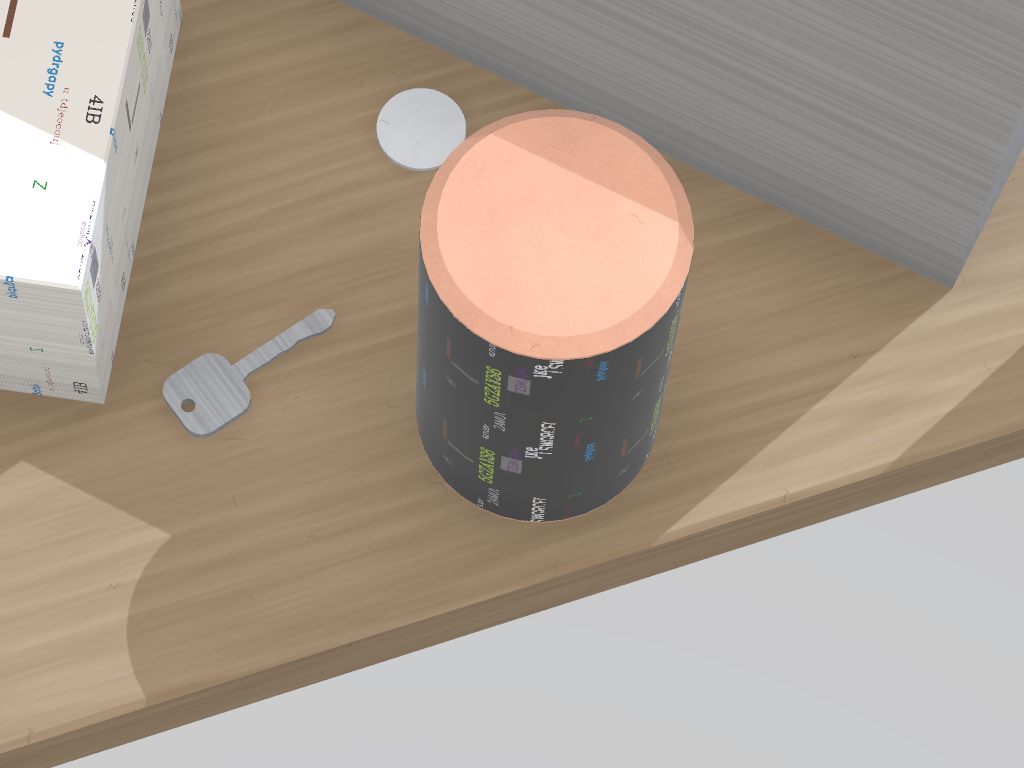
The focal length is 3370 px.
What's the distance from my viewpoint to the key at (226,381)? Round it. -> 92 cm
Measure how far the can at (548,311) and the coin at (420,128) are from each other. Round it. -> 16 cm
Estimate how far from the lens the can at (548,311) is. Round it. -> 80 cm
